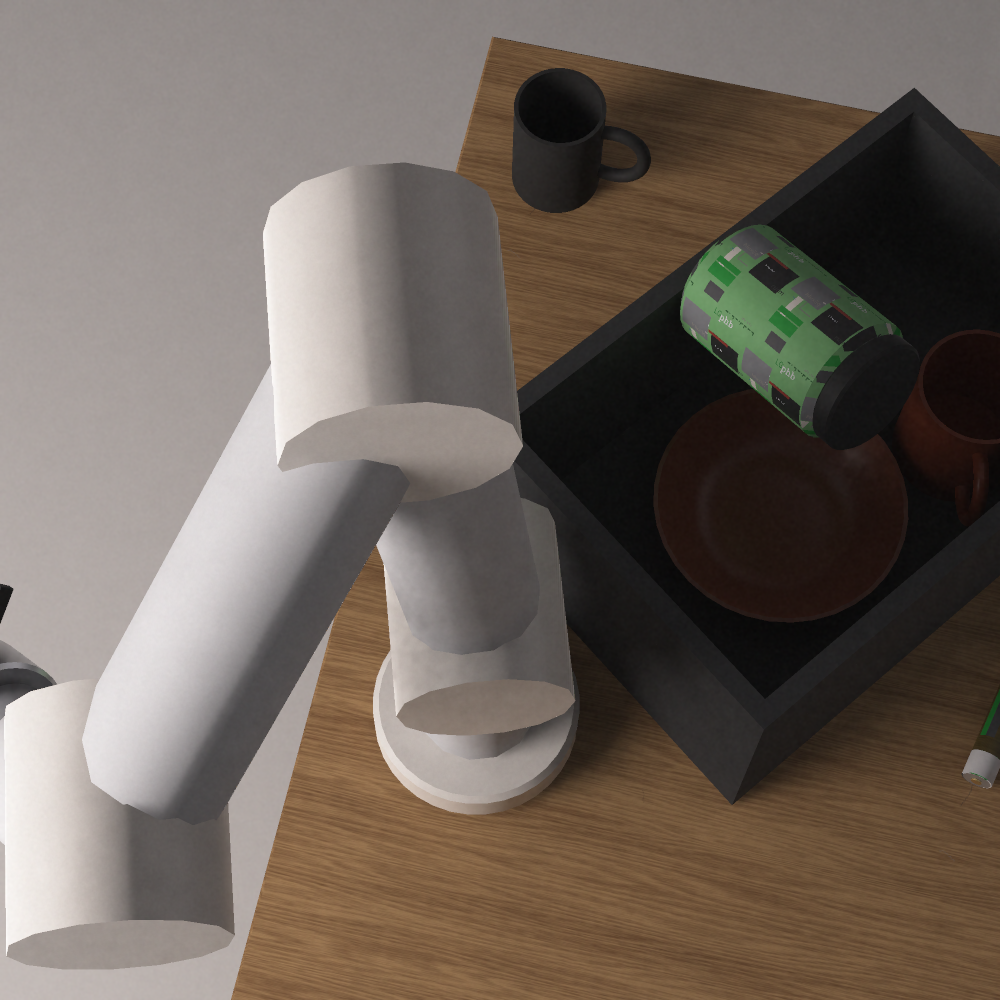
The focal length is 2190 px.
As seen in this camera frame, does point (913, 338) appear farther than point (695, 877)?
Yes

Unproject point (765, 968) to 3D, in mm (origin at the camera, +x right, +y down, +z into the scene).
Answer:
(169, 299, 1395)

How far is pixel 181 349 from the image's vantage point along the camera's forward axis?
94.78 inches

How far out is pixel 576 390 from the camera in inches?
55.05

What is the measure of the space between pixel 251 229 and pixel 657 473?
1.097 meters

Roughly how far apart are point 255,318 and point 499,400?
155.7 centimetres

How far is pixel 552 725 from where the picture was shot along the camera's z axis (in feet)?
4.657

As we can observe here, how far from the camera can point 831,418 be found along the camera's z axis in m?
1.324

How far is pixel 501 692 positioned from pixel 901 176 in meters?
0.516

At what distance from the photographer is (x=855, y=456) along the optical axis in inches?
59.39

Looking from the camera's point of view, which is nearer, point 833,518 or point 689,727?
point 689,727

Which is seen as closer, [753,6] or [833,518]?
[833,518]

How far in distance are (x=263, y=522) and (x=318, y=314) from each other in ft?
0.311

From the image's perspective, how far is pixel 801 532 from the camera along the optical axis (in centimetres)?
150.4

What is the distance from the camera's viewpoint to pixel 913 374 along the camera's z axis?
1.356 metres

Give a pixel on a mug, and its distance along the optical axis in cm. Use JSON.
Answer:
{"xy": [565, 119], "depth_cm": 160.4}

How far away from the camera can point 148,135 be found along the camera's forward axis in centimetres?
251.4

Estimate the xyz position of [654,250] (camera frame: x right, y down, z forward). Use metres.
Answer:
(0.113, -0.182, 1.597)

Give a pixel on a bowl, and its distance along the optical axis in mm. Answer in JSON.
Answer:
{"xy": [777, 512], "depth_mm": 1510}
